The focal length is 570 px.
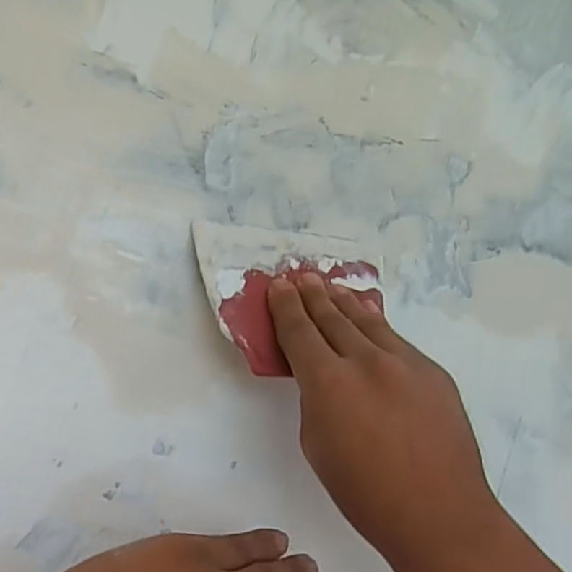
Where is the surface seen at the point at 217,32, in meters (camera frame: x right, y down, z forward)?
(-0.044, -0.163, 0.364)

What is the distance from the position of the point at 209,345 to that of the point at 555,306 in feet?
0.881

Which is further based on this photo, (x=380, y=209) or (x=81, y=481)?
(x=380, y=209)

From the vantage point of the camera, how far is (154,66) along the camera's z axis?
0.346m

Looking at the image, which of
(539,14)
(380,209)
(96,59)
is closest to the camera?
(96,59)

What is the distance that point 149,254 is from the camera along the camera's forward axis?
0.331 meters

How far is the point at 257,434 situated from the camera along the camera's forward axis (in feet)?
1.114

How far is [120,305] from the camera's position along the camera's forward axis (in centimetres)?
32.2

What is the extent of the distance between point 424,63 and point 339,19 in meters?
0.071

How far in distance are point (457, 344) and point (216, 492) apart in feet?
0.627

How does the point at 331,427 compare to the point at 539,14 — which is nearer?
the point at 331,427

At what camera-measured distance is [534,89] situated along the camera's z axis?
17.64 inches

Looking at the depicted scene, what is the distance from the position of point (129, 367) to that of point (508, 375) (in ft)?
0.863

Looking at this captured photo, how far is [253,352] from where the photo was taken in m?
0.300

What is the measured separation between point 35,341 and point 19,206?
75 mm

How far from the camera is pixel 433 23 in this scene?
1.383 feet

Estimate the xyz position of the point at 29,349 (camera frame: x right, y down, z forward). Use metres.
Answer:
(-0.137, 0.034, 0.303)

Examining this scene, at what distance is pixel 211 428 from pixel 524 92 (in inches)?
13.76

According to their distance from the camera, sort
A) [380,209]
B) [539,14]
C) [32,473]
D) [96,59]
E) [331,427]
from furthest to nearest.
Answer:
[539,14], [380,209], [96,59], [32,473], [331,427]

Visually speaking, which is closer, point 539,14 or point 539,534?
point 539,534

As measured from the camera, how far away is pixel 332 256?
0.364m

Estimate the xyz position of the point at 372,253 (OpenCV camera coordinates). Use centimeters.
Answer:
(5.8, -2.2, 37.9)

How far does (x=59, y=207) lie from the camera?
0.317 metres
